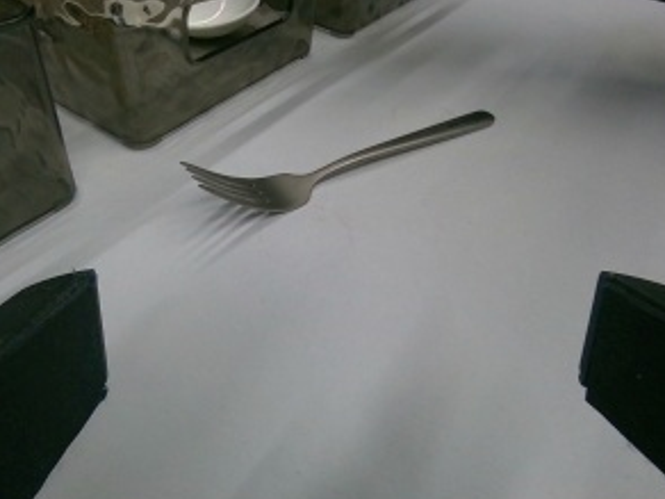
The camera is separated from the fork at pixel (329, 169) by 23.6 centimetres.
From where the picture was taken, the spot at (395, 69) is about 32.2 centimetres away.
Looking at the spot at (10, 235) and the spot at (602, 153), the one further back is the spot at (602, 153).
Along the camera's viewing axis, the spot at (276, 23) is 27.2 centimetres out.
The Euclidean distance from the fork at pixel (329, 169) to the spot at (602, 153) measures 16.3 centimetres.
